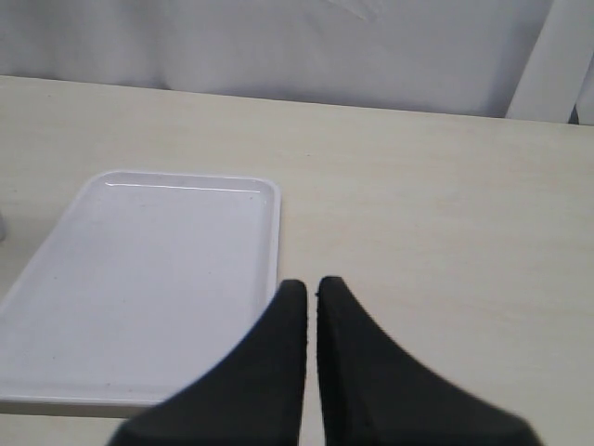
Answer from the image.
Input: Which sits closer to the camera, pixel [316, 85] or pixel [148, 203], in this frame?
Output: Going with pixel [148, 203].
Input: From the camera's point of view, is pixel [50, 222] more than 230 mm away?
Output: yes
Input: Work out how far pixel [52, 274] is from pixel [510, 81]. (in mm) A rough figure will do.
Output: 645 mm or so.
